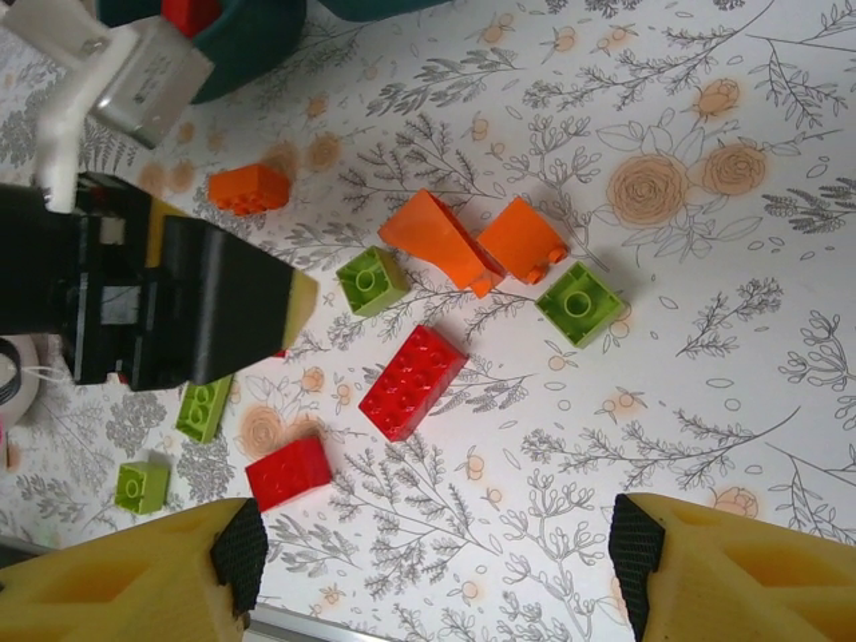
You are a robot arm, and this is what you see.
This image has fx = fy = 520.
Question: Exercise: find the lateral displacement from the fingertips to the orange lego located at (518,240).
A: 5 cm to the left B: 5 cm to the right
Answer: B

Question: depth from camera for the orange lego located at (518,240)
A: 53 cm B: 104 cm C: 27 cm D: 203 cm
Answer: C

